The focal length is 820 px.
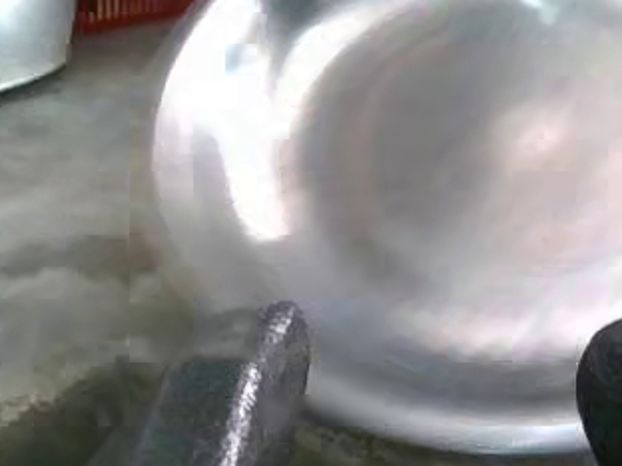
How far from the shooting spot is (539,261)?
0.178 m

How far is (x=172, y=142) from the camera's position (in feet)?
0.600

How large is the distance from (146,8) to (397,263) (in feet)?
1.552

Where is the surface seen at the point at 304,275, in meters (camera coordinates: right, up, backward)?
(-0.001, -0.010, -0.181)

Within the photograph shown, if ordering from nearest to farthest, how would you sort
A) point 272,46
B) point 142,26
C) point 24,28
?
point 272,46
point 24,28
point 142,26

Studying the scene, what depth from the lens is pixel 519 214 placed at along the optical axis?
18.7 cm

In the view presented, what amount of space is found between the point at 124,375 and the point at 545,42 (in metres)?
0.136

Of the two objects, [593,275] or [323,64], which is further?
[323,64]

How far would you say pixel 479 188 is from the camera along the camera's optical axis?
7.63 inches

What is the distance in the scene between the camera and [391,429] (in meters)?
0.153

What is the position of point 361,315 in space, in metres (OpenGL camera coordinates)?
(0.011, -0.018, -0.174)

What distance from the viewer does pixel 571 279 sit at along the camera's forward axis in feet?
0.568

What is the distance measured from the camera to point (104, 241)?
0.256 meters

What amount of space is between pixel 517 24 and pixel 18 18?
0.889 ft

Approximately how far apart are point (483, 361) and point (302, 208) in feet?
0.193

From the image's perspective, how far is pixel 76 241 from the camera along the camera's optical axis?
0.257 metres

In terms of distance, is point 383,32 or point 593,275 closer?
point 593,275

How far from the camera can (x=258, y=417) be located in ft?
0.231

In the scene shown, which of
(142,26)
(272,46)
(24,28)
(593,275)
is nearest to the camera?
(593,275)

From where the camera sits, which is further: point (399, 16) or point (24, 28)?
point (24, 28)

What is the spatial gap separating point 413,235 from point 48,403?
9.0 cm

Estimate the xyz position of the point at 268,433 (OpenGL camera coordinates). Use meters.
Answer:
(-0.004, -0.018, -0.072)
